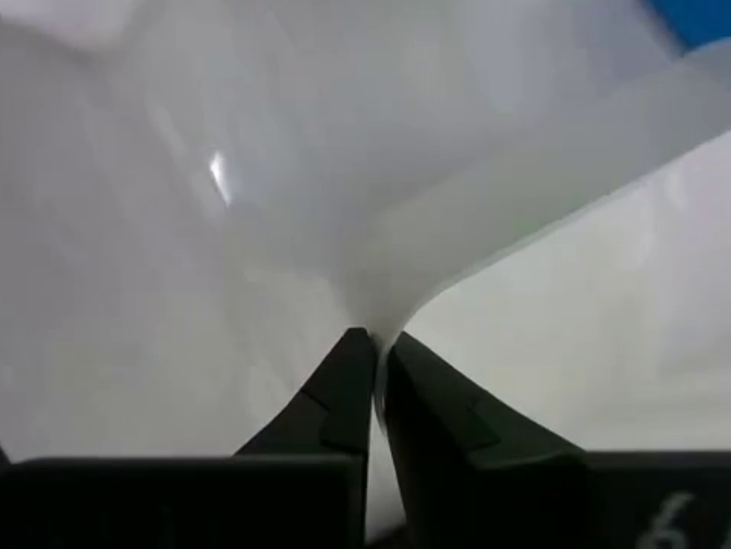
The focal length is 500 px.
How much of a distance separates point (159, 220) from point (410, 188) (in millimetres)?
156

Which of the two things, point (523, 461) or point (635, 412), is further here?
point (635, 412)

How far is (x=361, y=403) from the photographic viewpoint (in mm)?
73

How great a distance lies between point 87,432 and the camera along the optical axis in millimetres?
312

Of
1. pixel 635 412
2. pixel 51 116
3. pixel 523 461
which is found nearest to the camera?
pixel 523 461

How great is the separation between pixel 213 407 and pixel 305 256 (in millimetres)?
116

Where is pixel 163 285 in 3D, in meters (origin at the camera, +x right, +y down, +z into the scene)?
(-0.126, 0.007, 0.304)

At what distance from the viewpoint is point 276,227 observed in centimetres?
30.8

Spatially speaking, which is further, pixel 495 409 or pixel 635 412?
pixel 635 412

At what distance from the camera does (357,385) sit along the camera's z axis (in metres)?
0.079

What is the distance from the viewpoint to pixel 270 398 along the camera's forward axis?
1.065 ft

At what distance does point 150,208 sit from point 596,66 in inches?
11.44

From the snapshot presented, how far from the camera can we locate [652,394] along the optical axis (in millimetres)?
317

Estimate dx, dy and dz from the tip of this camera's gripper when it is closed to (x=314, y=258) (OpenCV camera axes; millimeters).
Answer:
(-38, -28, 204)

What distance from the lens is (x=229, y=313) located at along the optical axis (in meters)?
0.312

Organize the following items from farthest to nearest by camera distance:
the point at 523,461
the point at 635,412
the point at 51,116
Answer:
the point at 635,412 → the point at 51,116 → the point at 523,461

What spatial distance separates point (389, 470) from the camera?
1.114ft

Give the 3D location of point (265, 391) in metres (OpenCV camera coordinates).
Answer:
(-0.066, 0.076, 0.323)

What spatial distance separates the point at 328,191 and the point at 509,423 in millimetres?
254

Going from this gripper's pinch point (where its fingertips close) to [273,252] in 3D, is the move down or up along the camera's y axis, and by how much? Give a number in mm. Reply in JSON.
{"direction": "up", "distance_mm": 32}

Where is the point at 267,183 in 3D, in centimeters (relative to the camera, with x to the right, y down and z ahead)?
(-6.0, -5.5, 30.3)

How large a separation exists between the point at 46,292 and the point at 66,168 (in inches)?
3.02

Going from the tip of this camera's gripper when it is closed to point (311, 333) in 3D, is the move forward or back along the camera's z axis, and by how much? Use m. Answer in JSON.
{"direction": "forward", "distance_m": 0.211}

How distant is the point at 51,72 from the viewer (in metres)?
0.278

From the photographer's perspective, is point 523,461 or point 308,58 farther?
point 308,58

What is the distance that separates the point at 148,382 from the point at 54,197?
0.127 metres

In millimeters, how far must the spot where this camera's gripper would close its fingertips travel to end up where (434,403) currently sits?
36
